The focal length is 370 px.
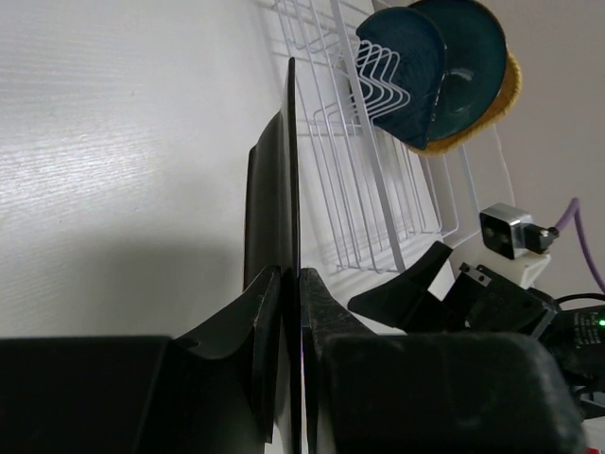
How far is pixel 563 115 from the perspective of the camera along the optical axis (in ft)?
2.113

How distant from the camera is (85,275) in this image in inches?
10.77

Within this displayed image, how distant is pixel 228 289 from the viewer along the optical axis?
36.7 cm

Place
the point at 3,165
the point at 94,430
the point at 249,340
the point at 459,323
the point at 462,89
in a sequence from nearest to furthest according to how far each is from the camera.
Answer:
the point at 94,430 → the point at 249,340 → the point at 3,165 → the point at 459,323 → the point at 462,89

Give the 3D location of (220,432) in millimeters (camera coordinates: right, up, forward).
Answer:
(-13, -30, 55)

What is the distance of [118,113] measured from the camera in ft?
1.021

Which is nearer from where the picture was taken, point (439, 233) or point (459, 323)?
point (459, 323)

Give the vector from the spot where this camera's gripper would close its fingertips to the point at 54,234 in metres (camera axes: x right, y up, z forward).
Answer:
(-0.174, 0.015, 0.113)

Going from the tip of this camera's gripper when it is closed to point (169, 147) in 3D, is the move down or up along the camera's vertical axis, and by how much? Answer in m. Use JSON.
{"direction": "up", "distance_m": 0.096}

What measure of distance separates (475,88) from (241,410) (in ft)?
1.925

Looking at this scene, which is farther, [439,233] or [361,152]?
[439,233]

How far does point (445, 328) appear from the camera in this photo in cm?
34.8

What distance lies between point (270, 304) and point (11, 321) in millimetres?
228

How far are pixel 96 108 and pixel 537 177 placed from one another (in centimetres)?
73.0

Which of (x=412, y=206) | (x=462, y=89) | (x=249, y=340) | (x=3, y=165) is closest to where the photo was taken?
(x=249, y=340)

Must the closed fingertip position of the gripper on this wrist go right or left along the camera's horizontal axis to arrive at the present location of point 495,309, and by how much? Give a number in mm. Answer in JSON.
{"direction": "right", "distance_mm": 166}

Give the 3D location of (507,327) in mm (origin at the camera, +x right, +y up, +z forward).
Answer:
(159, -75, 288)

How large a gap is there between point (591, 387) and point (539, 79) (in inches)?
21.00

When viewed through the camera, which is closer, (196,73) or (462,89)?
(196,73)

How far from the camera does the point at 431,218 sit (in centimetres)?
76.6

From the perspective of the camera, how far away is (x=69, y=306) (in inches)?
10.34

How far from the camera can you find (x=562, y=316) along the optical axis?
333 millimetres

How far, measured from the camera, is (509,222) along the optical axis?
31.7 cm

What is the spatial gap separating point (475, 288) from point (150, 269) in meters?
0.296

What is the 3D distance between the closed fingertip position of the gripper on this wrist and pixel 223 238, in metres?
0.235

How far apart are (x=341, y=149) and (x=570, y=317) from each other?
35.7cm

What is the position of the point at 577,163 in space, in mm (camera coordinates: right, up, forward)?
(486, 124, 654)
